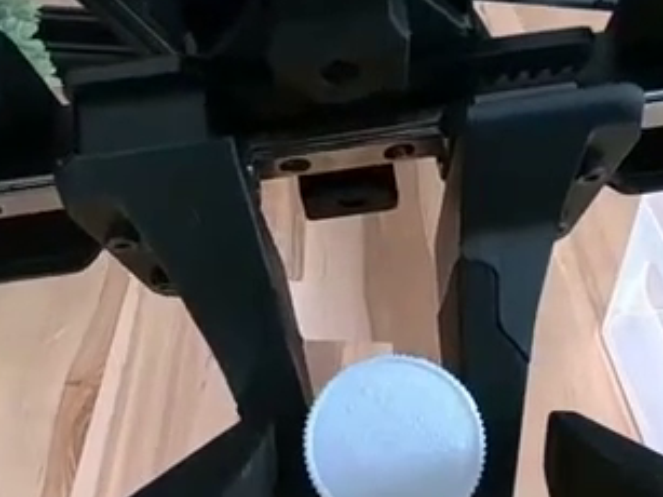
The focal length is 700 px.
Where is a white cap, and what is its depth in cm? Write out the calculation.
Position in the image: (396, 431)
Edge pixels: (305, 445), (482, 445)
Size in the image = 482 - 305 = 177 px
Actual size ≈ 2.6 cm
Depth = focal length * actual size / size in the image = 700 * 2.6 / 177 = 10.3 cm
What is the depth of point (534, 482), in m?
0.289
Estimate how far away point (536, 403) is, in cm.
31.8
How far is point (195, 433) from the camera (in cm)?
29.1
